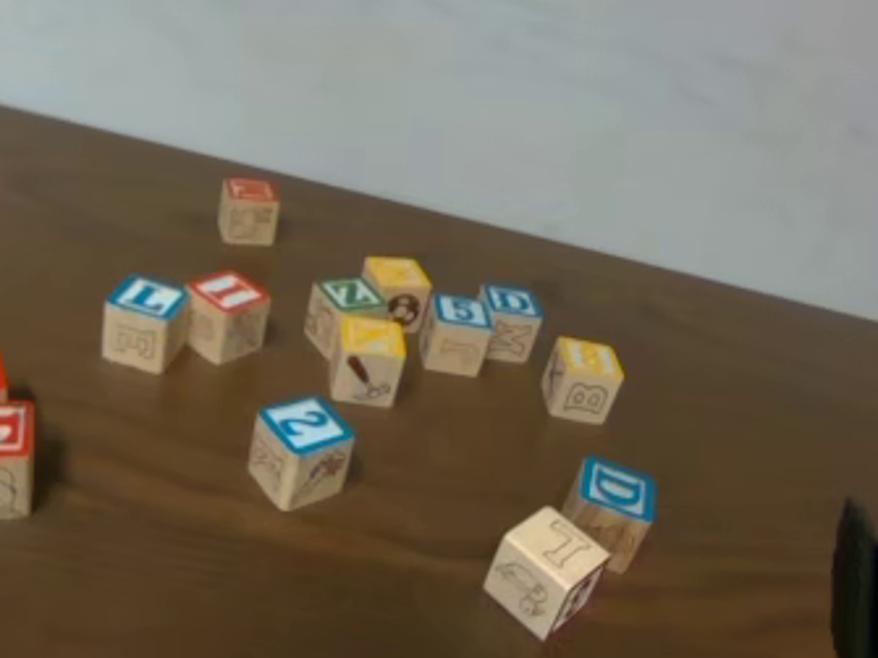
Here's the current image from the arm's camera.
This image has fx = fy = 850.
Input: Order the cube at (549, 559) and the pale block at (583, 368) by distance to the camera: which is closest?
Output: The cube, by the look of it.
Input: Can I get the width of the pale block at (583, 368) in cm? Round it.
Output: My estimate is 4 cm.
